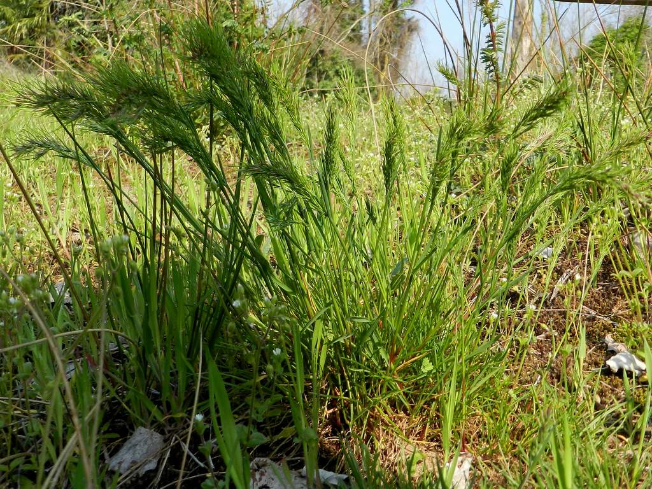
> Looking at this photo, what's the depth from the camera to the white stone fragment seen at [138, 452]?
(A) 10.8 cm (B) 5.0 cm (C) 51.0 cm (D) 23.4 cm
(C) 51.0 cm
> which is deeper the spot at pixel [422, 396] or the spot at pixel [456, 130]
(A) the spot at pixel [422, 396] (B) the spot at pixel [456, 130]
(A) the spot at pixel [422, 396]
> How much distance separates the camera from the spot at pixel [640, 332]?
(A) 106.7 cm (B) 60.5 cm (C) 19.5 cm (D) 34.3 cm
(B) 60.5 cm
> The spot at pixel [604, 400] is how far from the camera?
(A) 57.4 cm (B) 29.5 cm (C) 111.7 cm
(A) 57.4 cm
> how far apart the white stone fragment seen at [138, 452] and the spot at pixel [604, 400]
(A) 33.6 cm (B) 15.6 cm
(A) 33.6 cm
